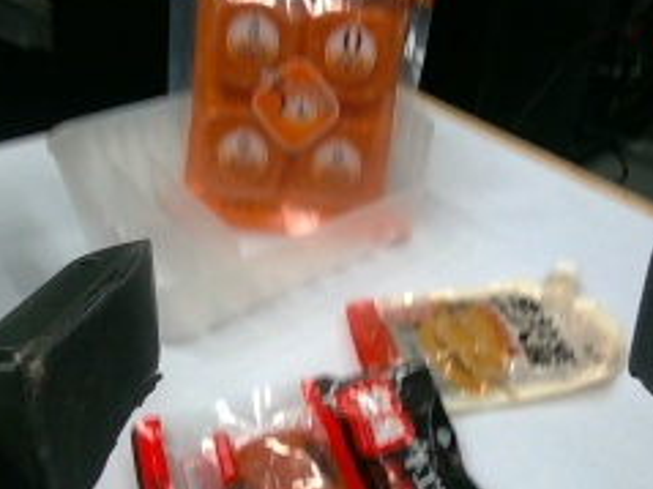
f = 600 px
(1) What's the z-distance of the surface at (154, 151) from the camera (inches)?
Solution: 17.1 in.
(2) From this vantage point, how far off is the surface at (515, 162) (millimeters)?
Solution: 558 mm.
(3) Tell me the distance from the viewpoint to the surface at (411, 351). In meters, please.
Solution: 0.337 m.
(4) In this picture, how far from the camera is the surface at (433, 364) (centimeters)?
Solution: 33.1 cm.
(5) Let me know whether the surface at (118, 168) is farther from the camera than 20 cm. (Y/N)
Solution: Y.
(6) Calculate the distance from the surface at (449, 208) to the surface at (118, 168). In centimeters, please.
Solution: 25.9 cm.
